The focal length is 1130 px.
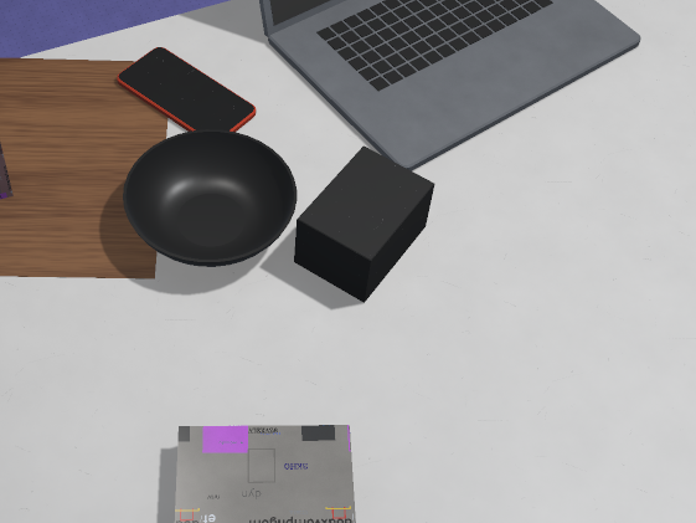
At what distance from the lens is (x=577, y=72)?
4.094ft

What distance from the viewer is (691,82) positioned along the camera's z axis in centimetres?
127.0

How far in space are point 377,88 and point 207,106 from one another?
0.183 metres

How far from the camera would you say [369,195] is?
1045 millimetres

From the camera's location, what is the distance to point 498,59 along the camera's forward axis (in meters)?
1.251

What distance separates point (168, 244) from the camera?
106.4 centimetres

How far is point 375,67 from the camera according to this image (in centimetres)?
122.6

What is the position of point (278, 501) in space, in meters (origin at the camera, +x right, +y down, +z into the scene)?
(-0.055, 0.190, 0.898)

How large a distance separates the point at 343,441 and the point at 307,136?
372 millimetres

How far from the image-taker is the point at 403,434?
3.200 feet

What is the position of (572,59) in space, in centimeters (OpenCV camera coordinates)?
(25.1, -22.6, 126.1)

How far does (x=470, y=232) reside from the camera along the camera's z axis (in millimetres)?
1115

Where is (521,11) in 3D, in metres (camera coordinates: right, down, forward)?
(0.201, -0.288, 1.301)

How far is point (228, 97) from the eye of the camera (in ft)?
3.899
